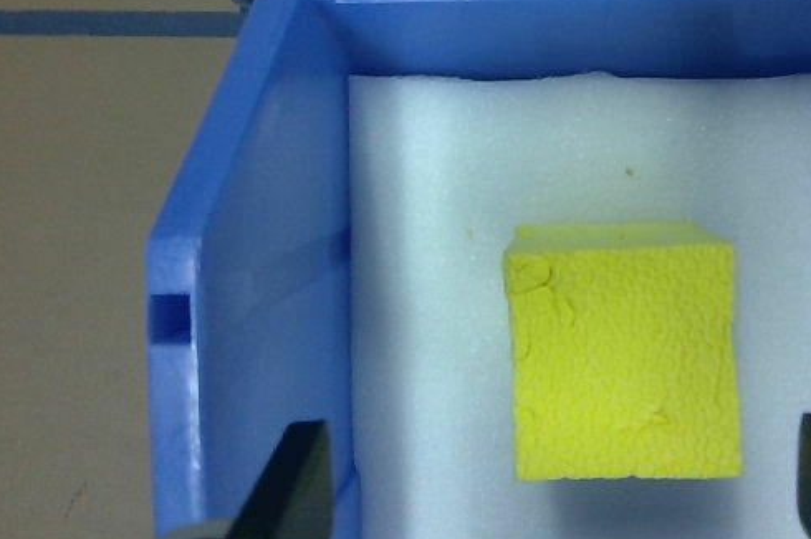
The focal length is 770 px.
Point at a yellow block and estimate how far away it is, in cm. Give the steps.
Location: (621, 308)
Edge pixels: (513, 355), (731, 347)
Span in pixels = √((731 − 513)² + (355 − 347)²) = 218 px
True span ≈ 5.5 cm
Distance from the camera = focal length × true span / span in pixels = 770 × 5.5 / 218 = 19.4 cm
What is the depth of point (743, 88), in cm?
25.2
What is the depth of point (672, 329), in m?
0.19
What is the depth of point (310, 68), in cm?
22.2
